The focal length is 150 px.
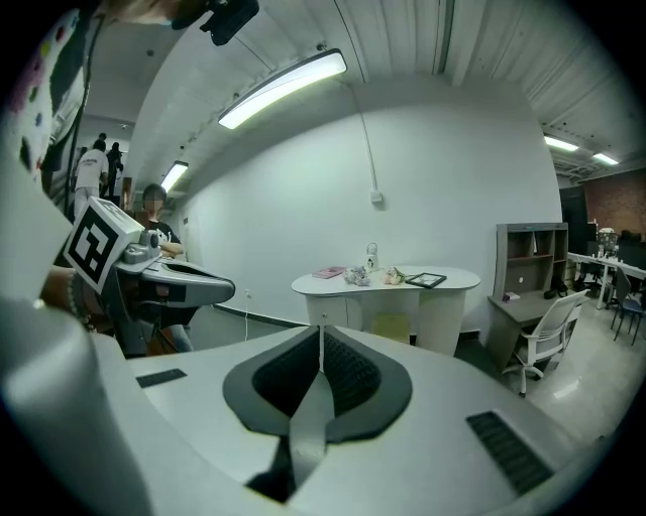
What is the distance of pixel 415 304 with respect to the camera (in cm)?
116.6

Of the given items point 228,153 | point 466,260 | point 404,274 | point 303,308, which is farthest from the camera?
point 228,153

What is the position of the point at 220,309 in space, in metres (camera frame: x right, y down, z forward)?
(-1.908, 1.004, 2.399)

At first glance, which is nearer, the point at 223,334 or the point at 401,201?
the point at 401,201

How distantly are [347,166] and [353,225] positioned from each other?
20.67 inches

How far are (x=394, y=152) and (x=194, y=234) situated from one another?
3.485 metres

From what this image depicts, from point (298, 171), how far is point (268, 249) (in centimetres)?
89.8

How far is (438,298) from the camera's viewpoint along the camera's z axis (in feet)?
2.276

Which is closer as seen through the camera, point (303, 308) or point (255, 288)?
point (303, 308)

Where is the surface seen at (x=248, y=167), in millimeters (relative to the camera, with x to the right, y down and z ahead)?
(-964, -1116, 1672)

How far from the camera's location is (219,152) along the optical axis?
1.918 metres

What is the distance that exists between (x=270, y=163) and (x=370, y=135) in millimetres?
1115

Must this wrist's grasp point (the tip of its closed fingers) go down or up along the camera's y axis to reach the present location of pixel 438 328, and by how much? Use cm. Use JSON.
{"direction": "down", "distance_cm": 36.4}

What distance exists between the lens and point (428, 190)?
39.38 inches

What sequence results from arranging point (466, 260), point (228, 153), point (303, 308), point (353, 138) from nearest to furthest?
point (466, 260) → point (353, 138) → point (303, 308) → point (228, 153)

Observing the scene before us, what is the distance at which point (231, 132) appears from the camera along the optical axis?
1.584 meters

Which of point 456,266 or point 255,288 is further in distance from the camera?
point 255,288

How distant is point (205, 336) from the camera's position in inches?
63.35

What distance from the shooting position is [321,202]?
136.2 centimetres

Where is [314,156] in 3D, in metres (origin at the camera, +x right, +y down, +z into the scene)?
(-0.099, -0.954, 1.324)

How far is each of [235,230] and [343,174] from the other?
1.562 meters

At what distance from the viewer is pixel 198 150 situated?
1736mm

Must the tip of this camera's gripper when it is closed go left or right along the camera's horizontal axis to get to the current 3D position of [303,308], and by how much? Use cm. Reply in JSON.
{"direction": "left", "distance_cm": 22.6}

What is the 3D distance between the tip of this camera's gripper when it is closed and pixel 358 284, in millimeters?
762

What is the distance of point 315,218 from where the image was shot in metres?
1.406

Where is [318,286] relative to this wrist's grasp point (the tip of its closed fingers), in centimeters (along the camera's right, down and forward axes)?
(-3.1, 13.9, 81.2)

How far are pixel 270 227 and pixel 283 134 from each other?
3.544ft
